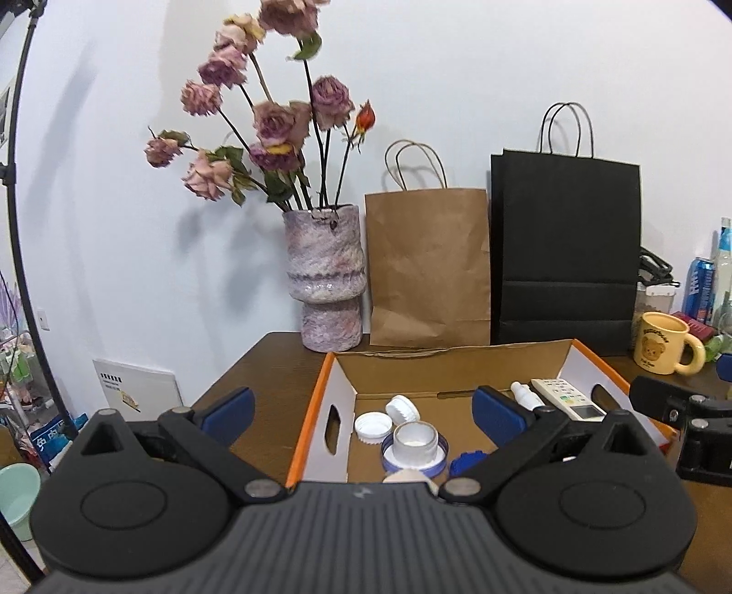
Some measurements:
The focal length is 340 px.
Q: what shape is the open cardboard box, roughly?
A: rectangular
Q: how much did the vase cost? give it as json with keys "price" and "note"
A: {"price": null, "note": "can't tell the price from a photo"}
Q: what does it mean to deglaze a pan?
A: loosening browned bits with liquid
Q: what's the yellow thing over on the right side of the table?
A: a mug with a bear on it
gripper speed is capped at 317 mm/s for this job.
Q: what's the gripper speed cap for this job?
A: the gripper speed is capped at 317 mm/s.
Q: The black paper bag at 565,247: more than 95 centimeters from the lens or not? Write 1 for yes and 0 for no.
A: 0
